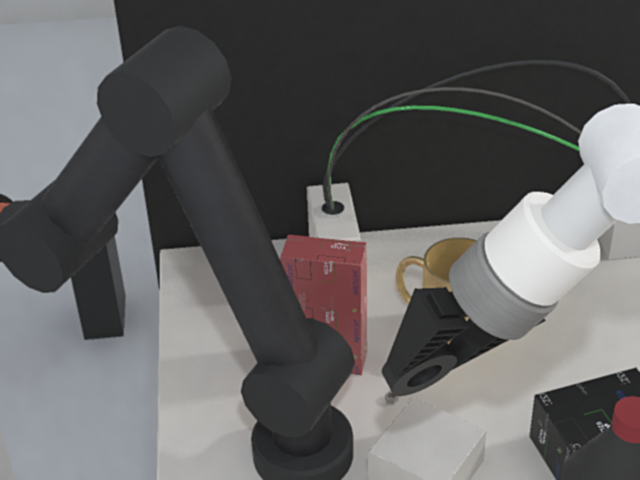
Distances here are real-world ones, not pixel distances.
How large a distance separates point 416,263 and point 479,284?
17.63 inches

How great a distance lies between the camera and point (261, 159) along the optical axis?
140.6 cm

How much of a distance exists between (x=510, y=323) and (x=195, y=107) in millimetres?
319

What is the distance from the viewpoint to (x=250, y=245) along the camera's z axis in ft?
3.365

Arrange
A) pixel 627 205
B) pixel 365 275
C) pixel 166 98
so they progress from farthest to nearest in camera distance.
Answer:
1. pixel 365 275
2. pixel 166 98
3. pixel 627 205

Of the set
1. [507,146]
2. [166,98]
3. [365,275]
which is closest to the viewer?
[166,98]

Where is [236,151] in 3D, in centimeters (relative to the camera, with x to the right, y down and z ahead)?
(-10.1, -10.8, 139.5)

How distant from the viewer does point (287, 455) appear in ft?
3.780

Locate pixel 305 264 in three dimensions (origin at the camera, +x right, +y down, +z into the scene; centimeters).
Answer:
(-1.5, 2.6, 119.6)

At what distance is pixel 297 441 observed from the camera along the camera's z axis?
1.136 metres

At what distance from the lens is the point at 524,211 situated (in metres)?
0.822

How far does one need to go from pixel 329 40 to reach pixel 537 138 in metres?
0.302

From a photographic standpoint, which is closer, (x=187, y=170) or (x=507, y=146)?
(x=187, y=170)

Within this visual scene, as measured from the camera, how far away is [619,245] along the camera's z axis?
141.2 centimetres

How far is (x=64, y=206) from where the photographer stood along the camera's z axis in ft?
3.408

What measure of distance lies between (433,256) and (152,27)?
40.6 centimetres

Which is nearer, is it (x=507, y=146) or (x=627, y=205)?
(x=627, y=205)

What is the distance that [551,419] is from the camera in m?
1.139

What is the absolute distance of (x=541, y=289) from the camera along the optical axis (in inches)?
32.58

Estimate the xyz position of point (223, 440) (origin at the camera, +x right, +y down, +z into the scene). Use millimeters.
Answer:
(-102, 212, 1216)

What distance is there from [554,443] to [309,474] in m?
0.246

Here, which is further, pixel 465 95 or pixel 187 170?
pixel 465 95

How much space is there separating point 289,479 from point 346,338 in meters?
0.181
